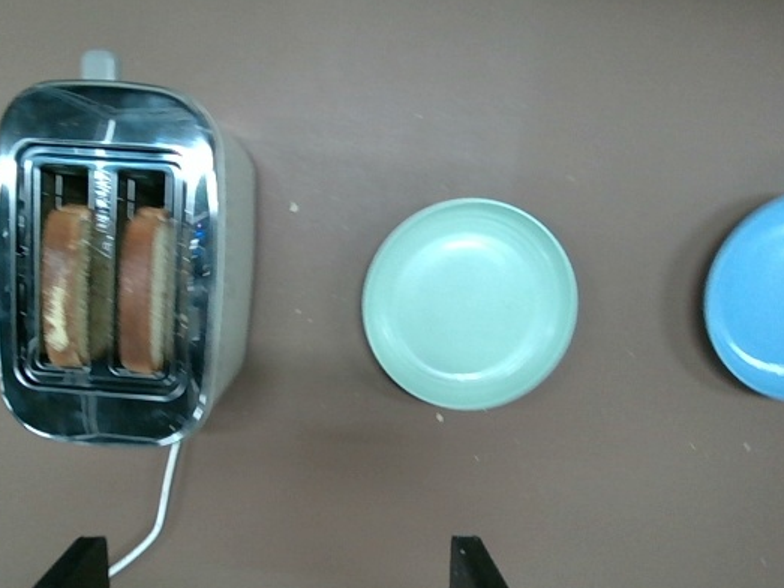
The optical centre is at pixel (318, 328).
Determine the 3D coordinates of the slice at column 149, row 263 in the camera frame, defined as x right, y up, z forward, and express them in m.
(-0.103, 0.040, 0.351)
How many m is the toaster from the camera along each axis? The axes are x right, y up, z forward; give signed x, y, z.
(-0.140, 0.116, 0.373)
